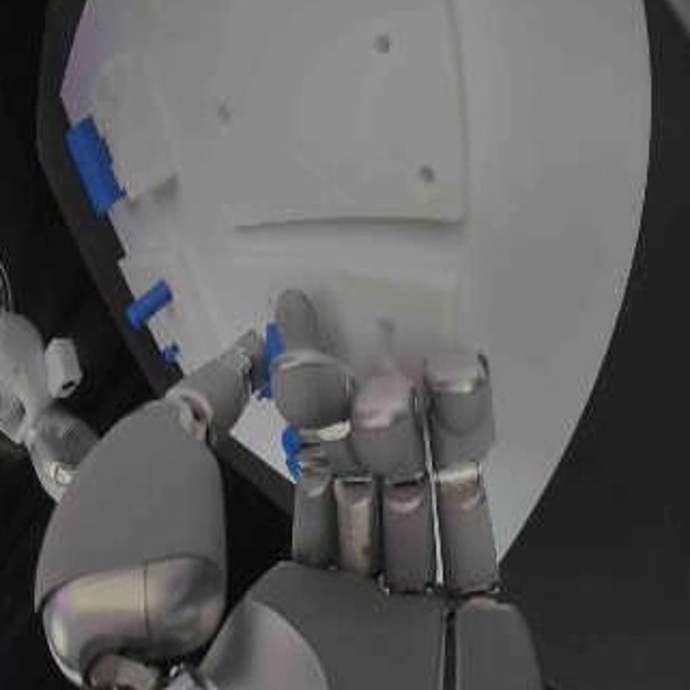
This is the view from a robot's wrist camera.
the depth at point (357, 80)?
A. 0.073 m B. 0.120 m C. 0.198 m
A.

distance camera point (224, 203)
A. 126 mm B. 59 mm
A.

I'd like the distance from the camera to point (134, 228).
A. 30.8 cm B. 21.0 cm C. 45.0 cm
B.

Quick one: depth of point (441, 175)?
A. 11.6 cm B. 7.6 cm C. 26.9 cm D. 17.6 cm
B.

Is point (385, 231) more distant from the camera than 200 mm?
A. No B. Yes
A.

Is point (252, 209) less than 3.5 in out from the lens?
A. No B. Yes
A.

